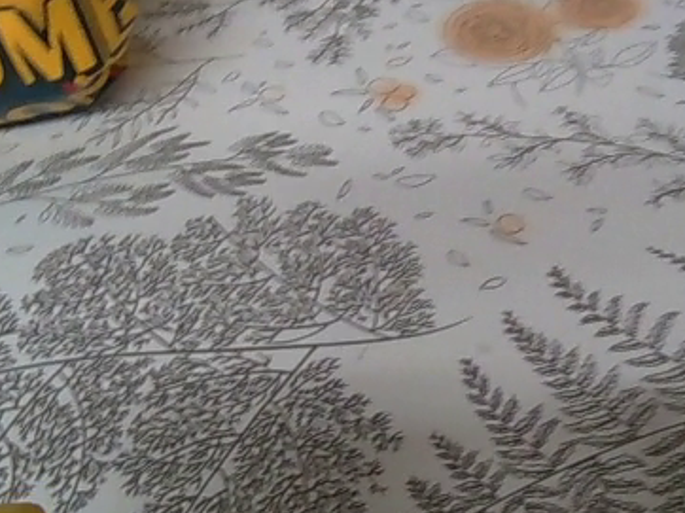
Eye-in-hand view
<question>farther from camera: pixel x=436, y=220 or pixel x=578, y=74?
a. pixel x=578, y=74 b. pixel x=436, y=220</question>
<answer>a. pixel x=578, y=74</answer>
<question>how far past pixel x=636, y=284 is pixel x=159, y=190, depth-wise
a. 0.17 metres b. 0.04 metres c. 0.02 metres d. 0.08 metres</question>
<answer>b. 0.04 metres</answer>
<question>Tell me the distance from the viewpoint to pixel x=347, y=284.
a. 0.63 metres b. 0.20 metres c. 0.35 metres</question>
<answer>b. 0.20 metres</answer>
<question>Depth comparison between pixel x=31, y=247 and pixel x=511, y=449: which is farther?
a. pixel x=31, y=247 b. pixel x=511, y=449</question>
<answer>a. pixel x=31, y=247</answer>
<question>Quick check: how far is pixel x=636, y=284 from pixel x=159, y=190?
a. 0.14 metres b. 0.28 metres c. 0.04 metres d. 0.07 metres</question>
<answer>a. 0.14 metres</answer>
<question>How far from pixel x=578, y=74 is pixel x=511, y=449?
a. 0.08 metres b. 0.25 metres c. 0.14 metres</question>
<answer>c. 0.14 metres</answer>
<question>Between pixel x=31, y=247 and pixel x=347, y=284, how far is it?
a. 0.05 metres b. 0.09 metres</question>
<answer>b. 0.09 metres</answer>
